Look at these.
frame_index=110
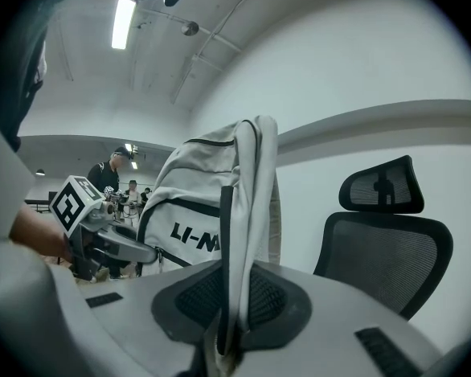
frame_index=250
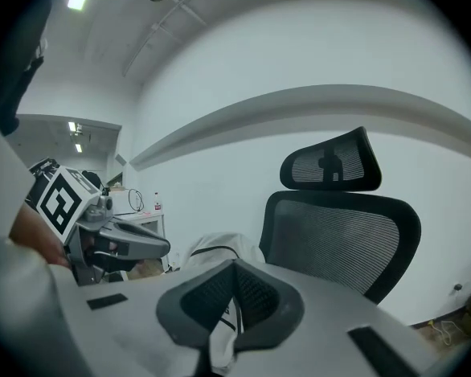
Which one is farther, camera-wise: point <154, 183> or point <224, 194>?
Point <154, 183>
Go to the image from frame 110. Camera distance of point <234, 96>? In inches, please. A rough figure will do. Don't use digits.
Forty-three inches
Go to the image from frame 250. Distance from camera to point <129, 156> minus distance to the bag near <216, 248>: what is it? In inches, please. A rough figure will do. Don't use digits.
Forty-six inches
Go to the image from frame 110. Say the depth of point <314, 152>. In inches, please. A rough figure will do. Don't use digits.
Twenty-five inches
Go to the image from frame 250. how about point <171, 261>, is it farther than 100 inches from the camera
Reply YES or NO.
NO
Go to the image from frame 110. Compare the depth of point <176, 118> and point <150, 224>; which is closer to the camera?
Point <150, 224>
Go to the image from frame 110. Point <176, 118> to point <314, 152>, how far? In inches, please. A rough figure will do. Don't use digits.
Ninety-five inches
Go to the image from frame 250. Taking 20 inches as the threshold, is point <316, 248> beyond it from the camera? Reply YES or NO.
NO
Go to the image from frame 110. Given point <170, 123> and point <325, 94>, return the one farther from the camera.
Point <170, 123>
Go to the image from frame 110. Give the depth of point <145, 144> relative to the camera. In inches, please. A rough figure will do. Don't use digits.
Sixty-nine inches
